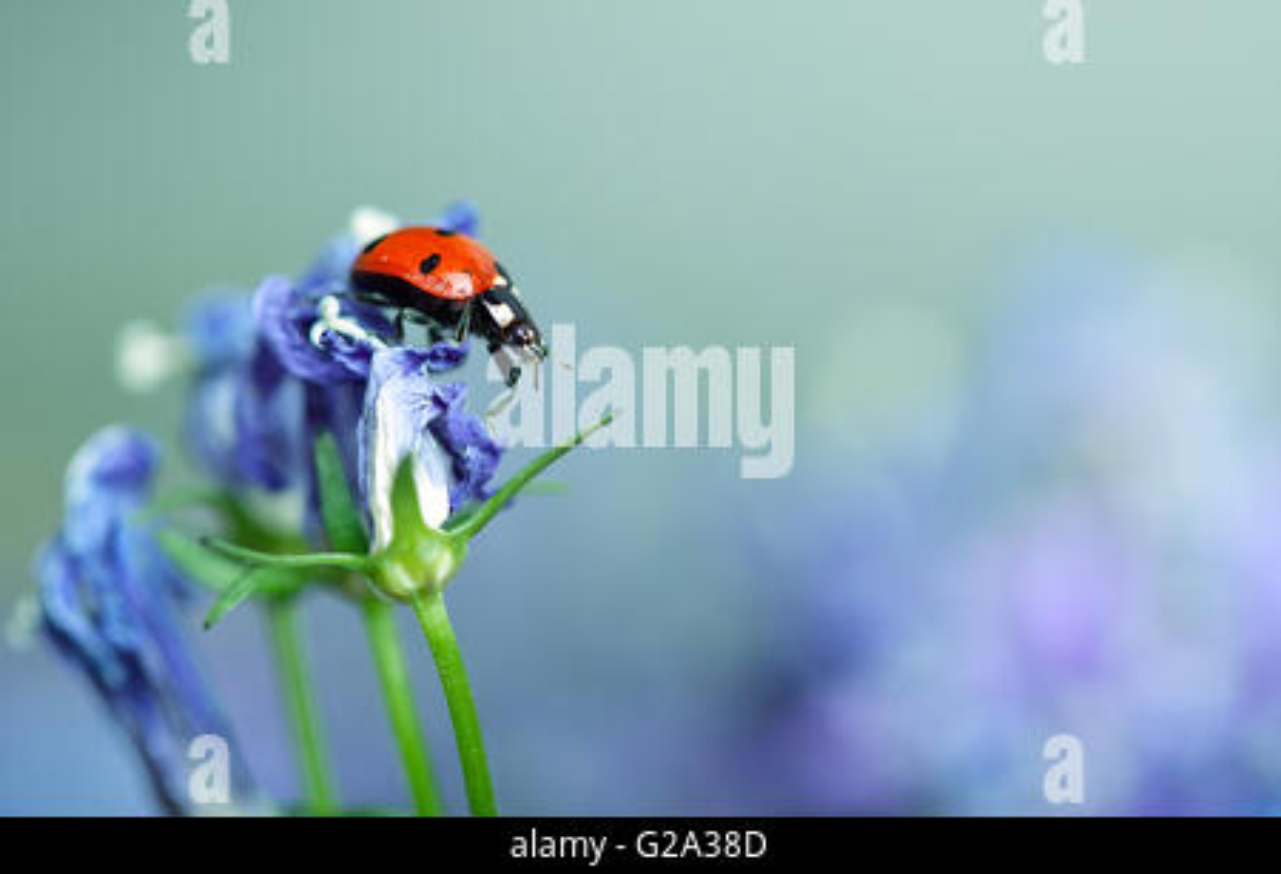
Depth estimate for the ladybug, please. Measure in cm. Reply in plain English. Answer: Approximately 9.6cm.
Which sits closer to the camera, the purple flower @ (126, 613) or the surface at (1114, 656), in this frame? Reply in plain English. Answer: Going with the purple flower @ (126, 613).
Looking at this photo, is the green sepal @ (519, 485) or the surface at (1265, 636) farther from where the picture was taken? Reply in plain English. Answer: It would be the surface at (1265, 636).
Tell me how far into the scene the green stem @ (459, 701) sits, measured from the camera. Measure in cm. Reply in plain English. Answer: Around 8.8cm.
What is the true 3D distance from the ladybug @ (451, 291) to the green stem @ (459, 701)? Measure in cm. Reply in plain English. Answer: The distance is about 1.7cm.
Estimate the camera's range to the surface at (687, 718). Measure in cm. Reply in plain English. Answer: The surface at (687, 718) sits about 13.3cm away.
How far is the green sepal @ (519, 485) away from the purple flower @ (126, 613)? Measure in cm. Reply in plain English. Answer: Around 2.4cm.
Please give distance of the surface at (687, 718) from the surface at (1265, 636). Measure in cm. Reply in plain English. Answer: They're about 3.0cm apart.
